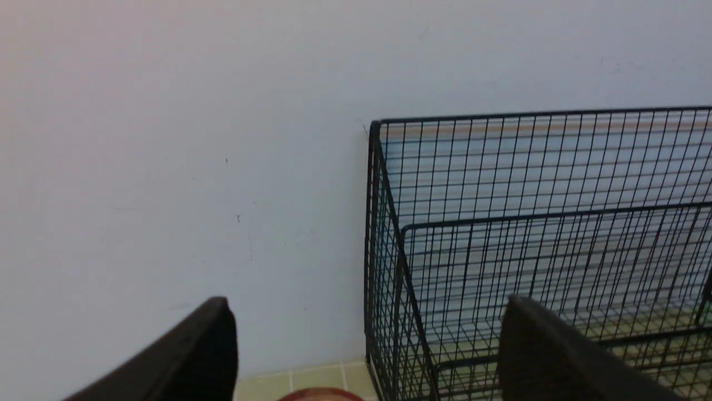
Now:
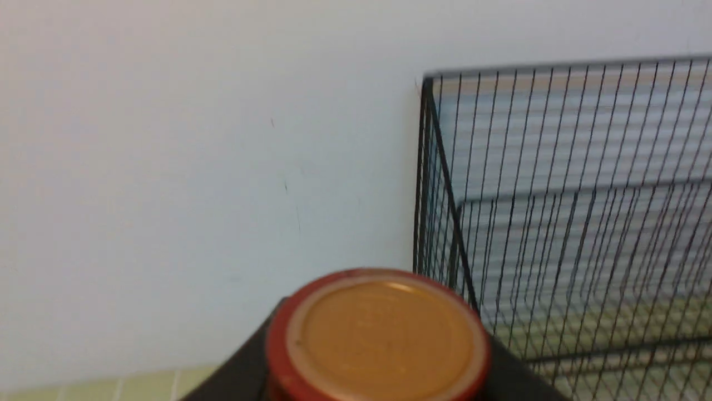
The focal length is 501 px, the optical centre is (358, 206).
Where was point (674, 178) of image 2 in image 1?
[604, 209]
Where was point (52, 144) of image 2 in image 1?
out of view
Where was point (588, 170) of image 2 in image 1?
[525, 201]
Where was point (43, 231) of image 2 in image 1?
out of view
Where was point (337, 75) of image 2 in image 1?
[292, 116]
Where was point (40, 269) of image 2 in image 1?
out of view
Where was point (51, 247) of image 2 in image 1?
out of view
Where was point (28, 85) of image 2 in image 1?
out of view
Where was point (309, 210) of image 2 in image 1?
[265, 242]
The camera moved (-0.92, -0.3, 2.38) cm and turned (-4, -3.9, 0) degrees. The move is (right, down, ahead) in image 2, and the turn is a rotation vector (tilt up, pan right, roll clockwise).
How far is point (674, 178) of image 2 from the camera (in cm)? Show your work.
Match in image 1: (604, 209)
Lens distortion: small
Without the rotation = (604, 209) rotated by (4, 3.9, 0) degrees = (648, 173)
Disparity in x = 648 − 674 = -26 px
Pixels from centre = 648 − 358 = 290 px
Depth = (focal length × move right − pixels from centre × move ahead) ÷ disparity = (501 × (-0.92) − 290 × 2.38) ÷ (-26) = (-460.92 − 690.2) ÷ (-26) = -1151.12 ÷ (-26) = 44.3 cm
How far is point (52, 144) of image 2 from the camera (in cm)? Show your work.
Match in image 1: out of view, so can't triangulate
Estimated depth ≈ 31.8 cm
